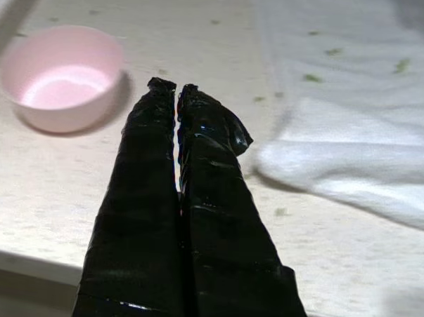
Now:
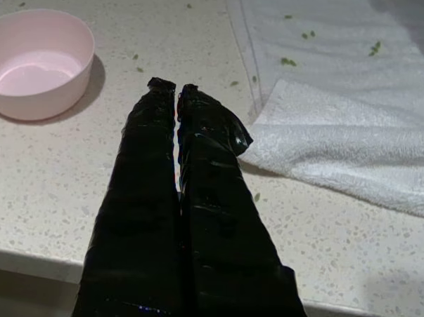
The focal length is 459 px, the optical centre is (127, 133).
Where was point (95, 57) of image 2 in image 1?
[123, 72]
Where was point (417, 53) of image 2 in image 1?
out of view
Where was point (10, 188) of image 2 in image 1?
[40, 197]
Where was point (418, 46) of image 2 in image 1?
out of view
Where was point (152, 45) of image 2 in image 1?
[178, 60]
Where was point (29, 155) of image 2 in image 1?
[58, 166]
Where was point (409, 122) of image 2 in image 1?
out of view
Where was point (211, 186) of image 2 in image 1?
on the gripper
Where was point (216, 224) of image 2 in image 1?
on the gripper
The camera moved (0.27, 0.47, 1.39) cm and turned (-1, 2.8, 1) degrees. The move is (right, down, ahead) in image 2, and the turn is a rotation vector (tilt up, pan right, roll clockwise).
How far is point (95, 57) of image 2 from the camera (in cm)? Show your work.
Same point in image 1: (123, 72)
Lens distortion: small
Corrected for the turn = (123, 72) rotated by (1, -2.8, -1) degrees = (99, 64)
Parallax in y = 64 - 57 = 7 px, too small to triangulate
Estimated depth ≈ 46.8 cm
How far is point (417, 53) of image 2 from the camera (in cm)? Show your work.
Same point in image 1: out of view, so can't triangulate
Estimated depth ≈ 43.7 cm
